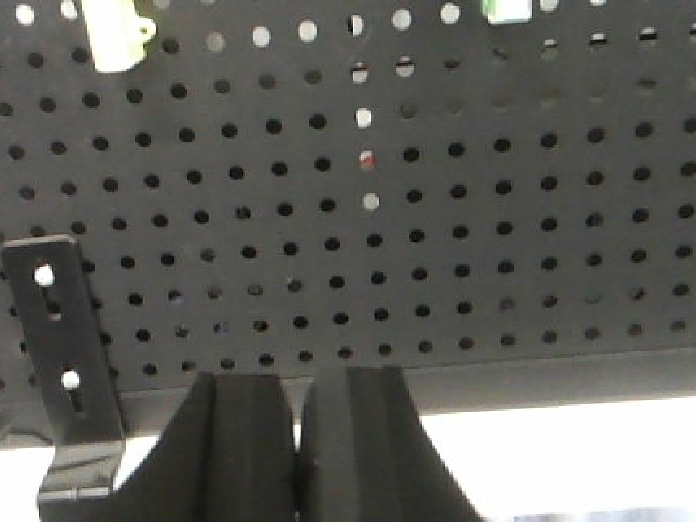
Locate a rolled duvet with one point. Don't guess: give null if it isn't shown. null
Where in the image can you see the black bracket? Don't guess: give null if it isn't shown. column 58, row 339
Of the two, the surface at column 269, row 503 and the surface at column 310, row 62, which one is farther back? the surface at column 310, row 62
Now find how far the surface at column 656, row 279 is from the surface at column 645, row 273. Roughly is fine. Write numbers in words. five millimetres
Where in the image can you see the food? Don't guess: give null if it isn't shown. null
